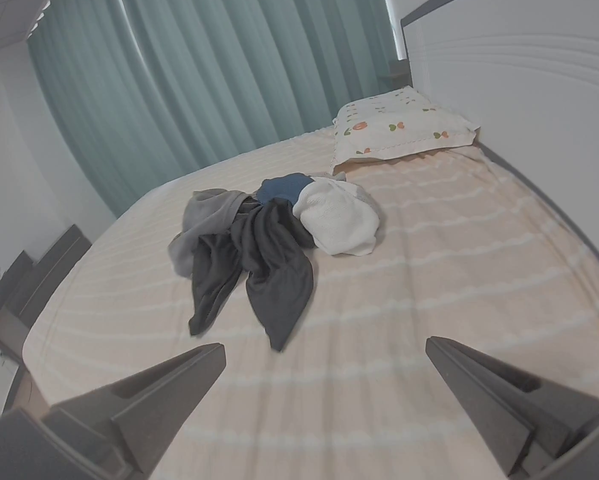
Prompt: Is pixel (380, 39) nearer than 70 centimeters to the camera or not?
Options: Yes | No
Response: No

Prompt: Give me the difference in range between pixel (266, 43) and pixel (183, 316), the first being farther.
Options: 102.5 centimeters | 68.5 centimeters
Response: 68.5 centimeters

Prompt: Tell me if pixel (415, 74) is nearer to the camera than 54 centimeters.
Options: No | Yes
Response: No

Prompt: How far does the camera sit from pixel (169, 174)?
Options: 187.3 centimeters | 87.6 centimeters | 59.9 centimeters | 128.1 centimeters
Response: 187.3 centimeters

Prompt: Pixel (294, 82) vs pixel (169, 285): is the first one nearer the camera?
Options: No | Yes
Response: No

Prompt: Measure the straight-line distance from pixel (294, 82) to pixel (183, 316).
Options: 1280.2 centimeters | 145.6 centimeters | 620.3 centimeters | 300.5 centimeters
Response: 145.6 centimeters

